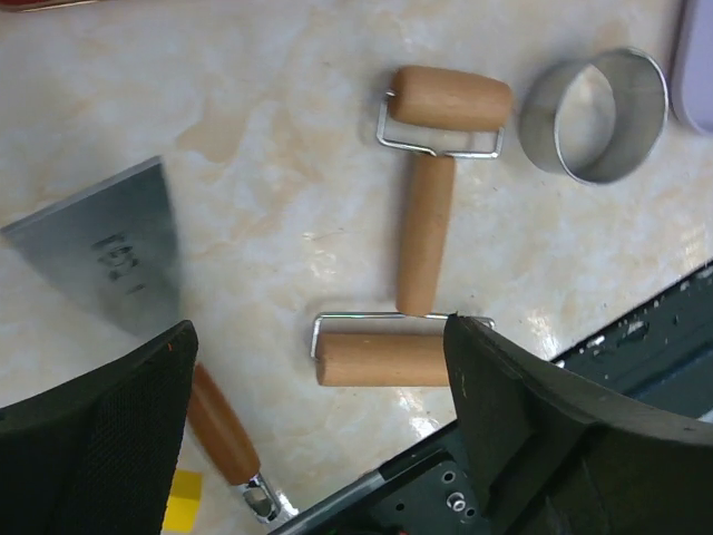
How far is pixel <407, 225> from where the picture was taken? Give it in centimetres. Roughly 28.0 centimetres
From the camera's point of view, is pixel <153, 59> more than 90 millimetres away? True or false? True
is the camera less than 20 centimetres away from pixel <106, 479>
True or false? True
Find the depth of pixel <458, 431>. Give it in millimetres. Roughly 344 millimetres
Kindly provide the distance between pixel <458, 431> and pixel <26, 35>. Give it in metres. Roughly 0.344 metres
